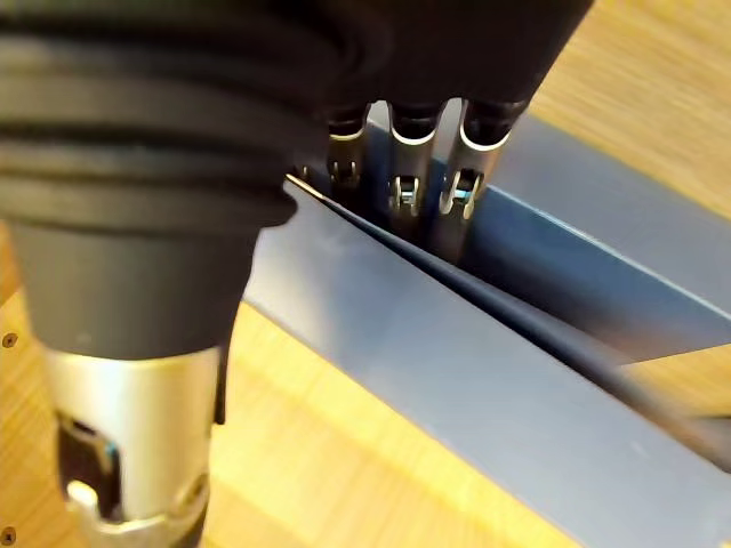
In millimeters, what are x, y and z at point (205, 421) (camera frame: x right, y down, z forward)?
(-28, 26, 65)

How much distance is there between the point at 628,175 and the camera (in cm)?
12.6

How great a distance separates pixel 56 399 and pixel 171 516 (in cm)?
3.0

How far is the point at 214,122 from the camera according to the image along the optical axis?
4.5 centimetres

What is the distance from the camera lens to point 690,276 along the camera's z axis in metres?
0.120

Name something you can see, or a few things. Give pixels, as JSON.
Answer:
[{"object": "wooden shelf", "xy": [344, 492]}, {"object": "blue folder", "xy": [457, 389]}]

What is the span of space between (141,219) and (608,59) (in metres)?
0.204

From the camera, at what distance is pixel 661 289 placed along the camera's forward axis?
125 mm

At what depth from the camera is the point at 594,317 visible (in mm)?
160

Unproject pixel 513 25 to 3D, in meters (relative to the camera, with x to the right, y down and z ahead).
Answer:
(0.032, -0.052, 0.067)

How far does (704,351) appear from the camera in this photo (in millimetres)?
195

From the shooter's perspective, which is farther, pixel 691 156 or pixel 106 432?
pixel 691 156

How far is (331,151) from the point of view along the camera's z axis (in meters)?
0.119

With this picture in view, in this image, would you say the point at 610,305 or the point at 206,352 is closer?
the point at 206,352

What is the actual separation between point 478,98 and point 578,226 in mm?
72

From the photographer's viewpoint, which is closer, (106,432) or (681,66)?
(106,432)

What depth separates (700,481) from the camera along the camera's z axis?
0.113 m

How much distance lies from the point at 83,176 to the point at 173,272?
16 millimetres
